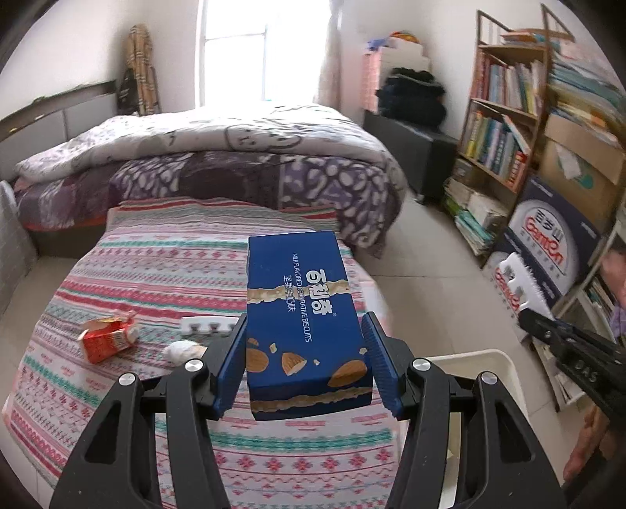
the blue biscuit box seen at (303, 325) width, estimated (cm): 5.3
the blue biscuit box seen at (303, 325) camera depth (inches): 4.3
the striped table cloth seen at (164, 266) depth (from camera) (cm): 36.9
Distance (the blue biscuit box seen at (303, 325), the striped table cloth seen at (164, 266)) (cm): 36.0
